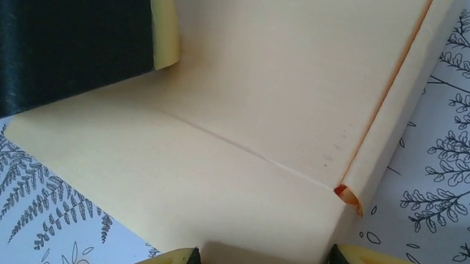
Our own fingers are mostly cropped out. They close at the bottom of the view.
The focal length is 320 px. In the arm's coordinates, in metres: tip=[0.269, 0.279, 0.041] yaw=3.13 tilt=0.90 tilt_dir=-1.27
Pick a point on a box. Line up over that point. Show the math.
Box: pixel (268, 254)
Where the gripper would land: (266, 261)
Error right in the image ≈ 0.003 m
Error up in the image ≈ 0.002 m
Image right, in the arm's axes = (cos(yaw), sin(yaw)) = (cos(3.13), sin(3.13)) = (-1.000, 0.012)
Image up, in the arm's axes = (-sin(yaw), cos(yaw)) = (-0.012, -1.000)
Move = error right * image right + error up * image up = 0.003 * (-1.000, 0.012) + 0.002 * (-0.012, -1.000) = (-0.003, -0.002) m
Goal = tip + move = (0.269, 0.279) + (-0.003, -0.002) = (0.266, 0.277) m
Distance to move = sqrt((-0.003)^2 + (-0.002)^2) = 0.004 m
Lined up already (within 0.02 m)? 0.004 < 0.02, so yes
